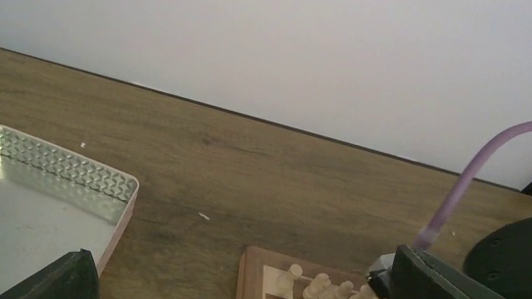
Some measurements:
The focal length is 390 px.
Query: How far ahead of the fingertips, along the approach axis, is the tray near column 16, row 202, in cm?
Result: 26.1 cm or so.
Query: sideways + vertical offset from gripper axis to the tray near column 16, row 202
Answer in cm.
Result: Move the gripper 24.0 cm left and 16.4 cm down.
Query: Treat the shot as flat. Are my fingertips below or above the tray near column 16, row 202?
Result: In the shot, the fingertips are below the tray near column 16, row 202.
